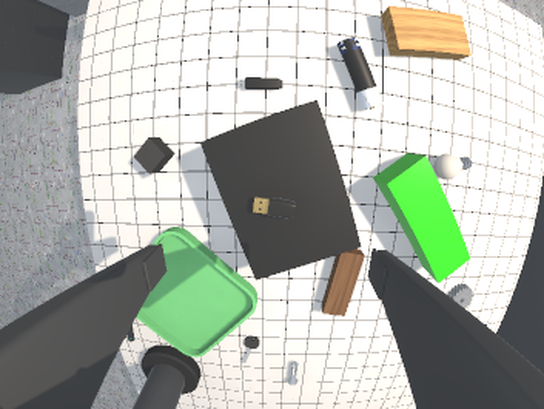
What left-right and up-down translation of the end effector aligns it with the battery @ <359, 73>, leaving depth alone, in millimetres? right 77 mm and up 119 mm
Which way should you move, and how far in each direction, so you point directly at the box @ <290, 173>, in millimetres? right 13 mm and up 27 mm
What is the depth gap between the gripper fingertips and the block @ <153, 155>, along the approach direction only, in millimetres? 124 mm
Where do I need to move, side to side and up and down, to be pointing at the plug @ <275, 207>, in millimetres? right 1 mm and up 2 mm
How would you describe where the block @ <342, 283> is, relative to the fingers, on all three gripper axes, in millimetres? right 72 mm, down 92 mm and forward 128 mm
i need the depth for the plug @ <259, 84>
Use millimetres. 232 mm
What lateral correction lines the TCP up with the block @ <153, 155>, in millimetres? left 116 mm
